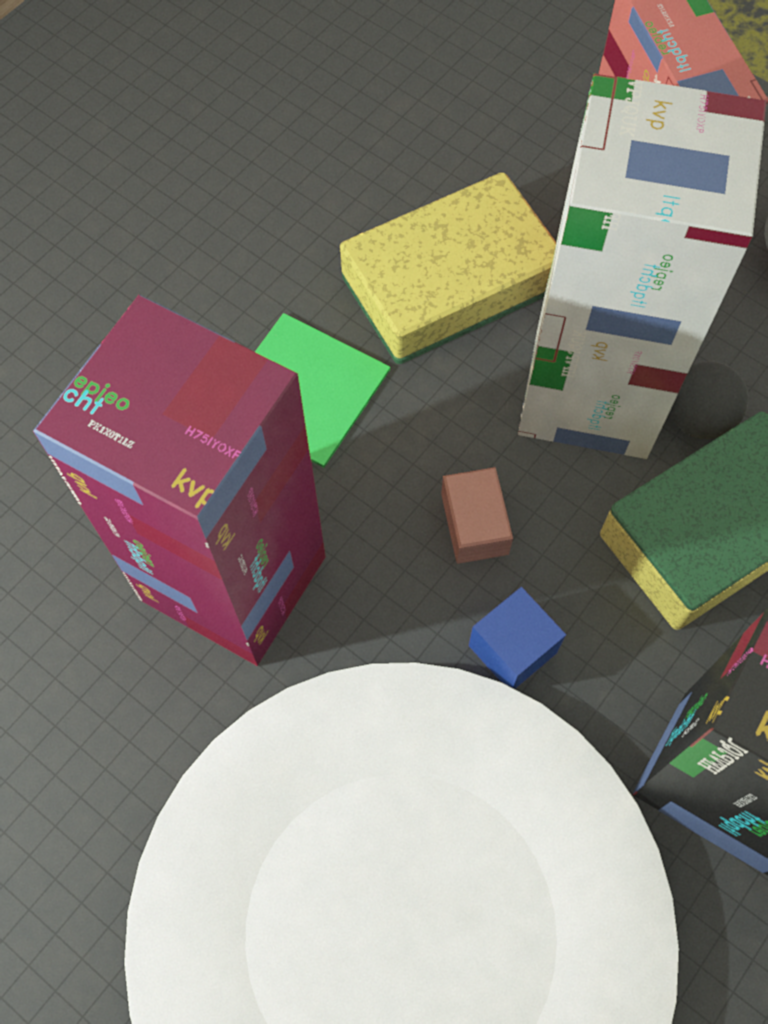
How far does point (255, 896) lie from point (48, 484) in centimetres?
25.3

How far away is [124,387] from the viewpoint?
0.424 meters

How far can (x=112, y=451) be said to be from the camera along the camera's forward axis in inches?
16.26

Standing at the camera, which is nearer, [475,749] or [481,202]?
[475,749]

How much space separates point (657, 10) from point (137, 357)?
30.6cm

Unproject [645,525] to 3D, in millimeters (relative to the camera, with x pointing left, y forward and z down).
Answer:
(-134, 572, 7)

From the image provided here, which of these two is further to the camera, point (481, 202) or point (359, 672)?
point (481, 202)

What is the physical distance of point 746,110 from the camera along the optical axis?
469 mm

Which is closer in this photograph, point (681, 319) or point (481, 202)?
point (681, 319)

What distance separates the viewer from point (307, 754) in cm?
55.4

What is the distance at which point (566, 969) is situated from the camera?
51.8 cm

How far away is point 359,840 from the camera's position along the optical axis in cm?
54.3

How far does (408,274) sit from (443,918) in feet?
1.139

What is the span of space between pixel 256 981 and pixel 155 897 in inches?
2.40

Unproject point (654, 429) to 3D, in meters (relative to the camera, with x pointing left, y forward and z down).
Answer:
(-0.145, 0.597, -0.044)

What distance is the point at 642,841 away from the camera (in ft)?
1.744

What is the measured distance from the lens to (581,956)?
1.701 feet
